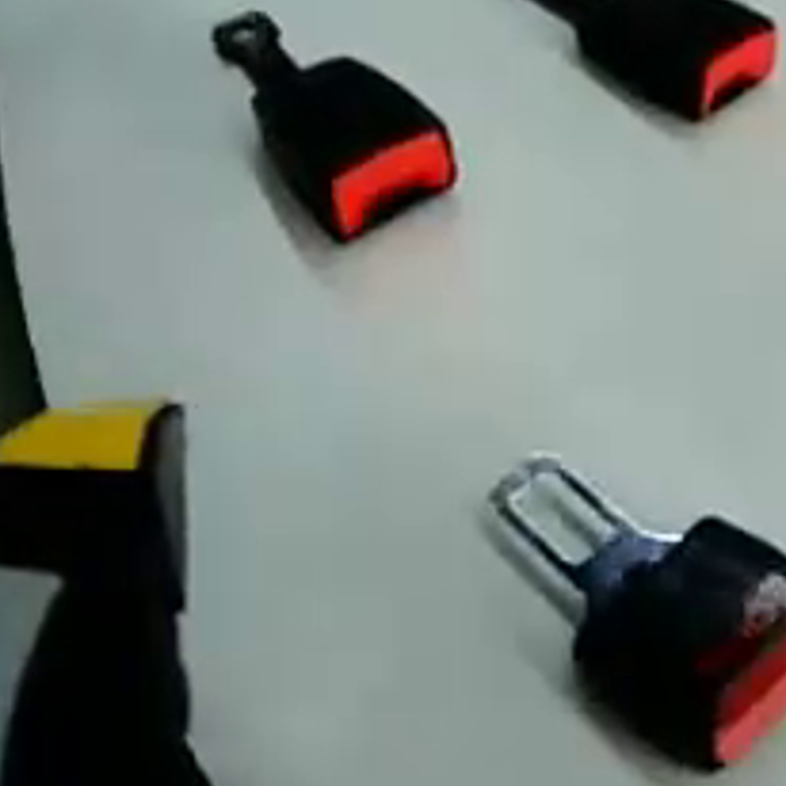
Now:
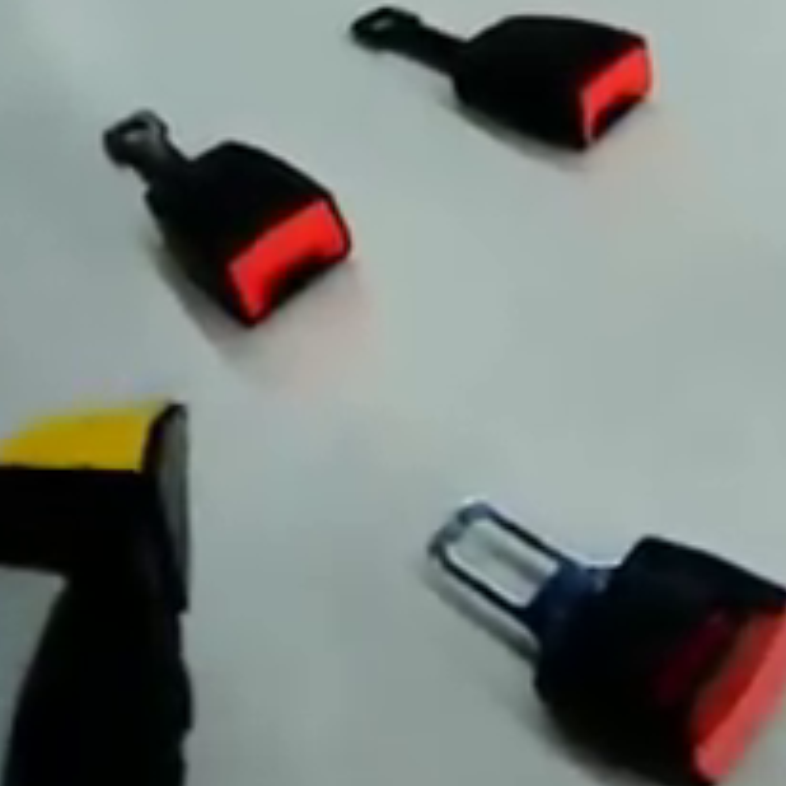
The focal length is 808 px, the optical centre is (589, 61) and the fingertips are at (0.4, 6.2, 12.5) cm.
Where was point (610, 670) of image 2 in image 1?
[652, 643]
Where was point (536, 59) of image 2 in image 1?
[663, 24]
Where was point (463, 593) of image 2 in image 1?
[519, 545]
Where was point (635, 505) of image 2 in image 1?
[706, 482]
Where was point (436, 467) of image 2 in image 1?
[511, 414]
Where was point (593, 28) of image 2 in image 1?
[724, 3]
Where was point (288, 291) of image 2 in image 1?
[386, 214]
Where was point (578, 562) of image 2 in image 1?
[636, 531]
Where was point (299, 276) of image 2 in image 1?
[400, 201]
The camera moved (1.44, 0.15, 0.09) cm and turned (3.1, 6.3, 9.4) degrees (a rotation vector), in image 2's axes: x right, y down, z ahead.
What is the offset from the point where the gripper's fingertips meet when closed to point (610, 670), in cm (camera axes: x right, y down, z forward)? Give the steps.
Match in image 1: (652, 643)
Lens distortion: too large to triangulate
Estimated depth ≈ 12.4 cm
Right of the camera ≈ 0.4 cm
Down from the camera ≈ 11.8 cm
From the fingertips = (right, down, depth) - fingertips = (0.4, 11.8, 12.4) - (0.4, 6.2, 12.5) = (0.0, 5.6, -0.1) cm
Between the fingers? no
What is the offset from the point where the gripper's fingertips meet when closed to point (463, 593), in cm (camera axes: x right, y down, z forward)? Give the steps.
Match in image 1: (519, 545)
Lens distortion: too large to triangulate
Estimated depth ≈ 16.2 cm
Right of the camera ≈ -3.0 cm
Down from the camera ≈ 12.8 cm
From the fingertips = (right, down, depth) - fingertips = (-3.0, 12.8, 16.2) - (0.4, 6.2, 12.5) = (-3.4, 6.6, 3.7) cm
Between the fingers? no
